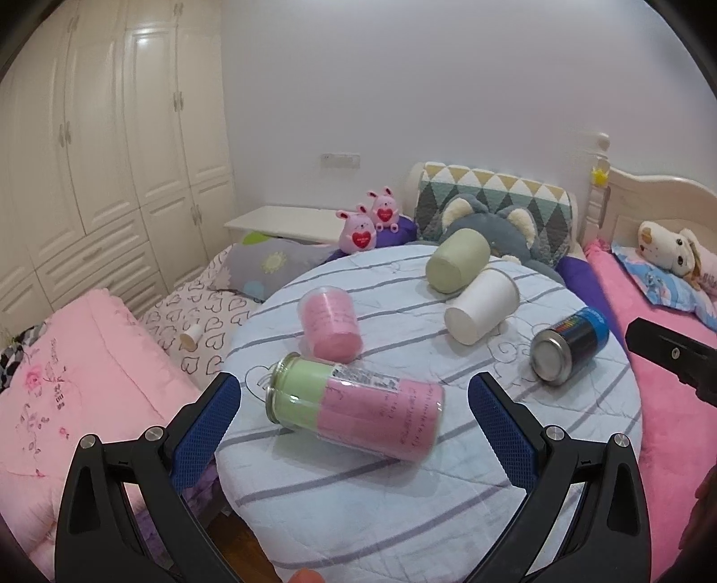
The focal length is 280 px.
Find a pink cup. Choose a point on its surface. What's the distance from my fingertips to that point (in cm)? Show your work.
Where the fingertips would meet: pixel (352, 366), depth ≈ 13.1 cm
Pink cup: pixel (330, 324), depth ≈ 27.8 cm
Forward = object depth − fingertip depth = 27.8 − 13.1 = 14.7 cm
Right of the fingertips ≈ -2.2 cm
Down from the fingertips ≈ -0.5 cm
Distance = √(forward² + right² + down²) = √(14.7² + (-2.2)² + (-0.5)²) = 14.9 cm
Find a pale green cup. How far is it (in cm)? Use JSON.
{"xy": [456, 260], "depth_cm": 37.5}
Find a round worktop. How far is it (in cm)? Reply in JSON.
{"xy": [403, 516], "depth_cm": 15.6}
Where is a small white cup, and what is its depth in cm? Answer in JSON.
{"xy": [191, 340], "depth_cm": 90.4}
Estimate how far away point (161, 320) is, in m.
1.058
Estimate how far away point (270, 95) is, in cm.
132.6
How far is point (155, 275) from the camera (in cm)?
146.1
